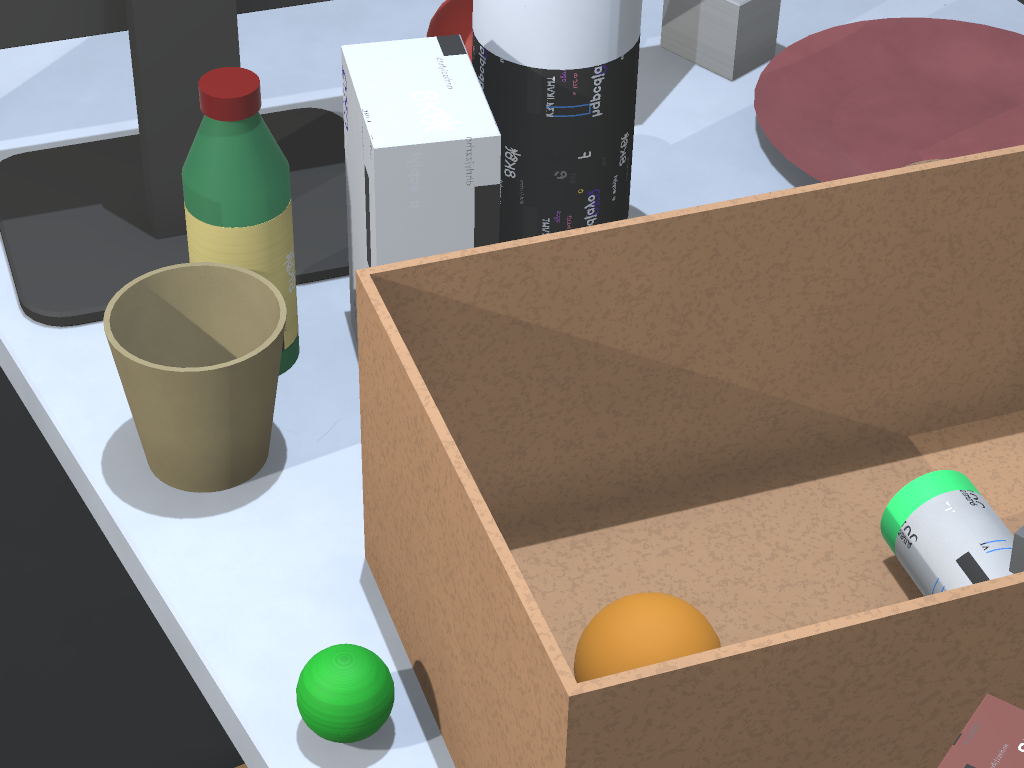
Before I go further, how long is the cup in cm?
11.2 cm
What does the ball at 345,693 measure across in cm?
4.2 cm
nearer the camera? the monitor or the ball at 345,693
the ball
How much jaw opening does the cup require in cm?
7.9 cm
